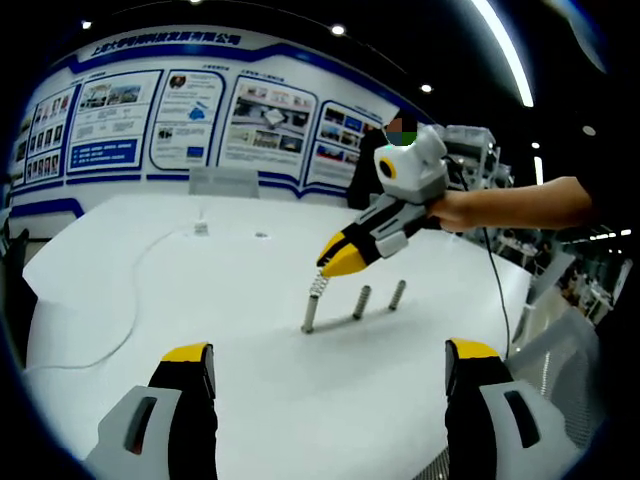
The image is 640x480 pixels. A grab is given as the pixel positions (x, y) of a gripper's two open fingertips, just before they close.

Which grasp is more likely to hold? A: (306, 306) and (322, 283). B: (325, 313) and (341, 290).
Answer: A

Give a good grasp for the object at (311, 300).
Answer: [[297, 293], [338, 294]]

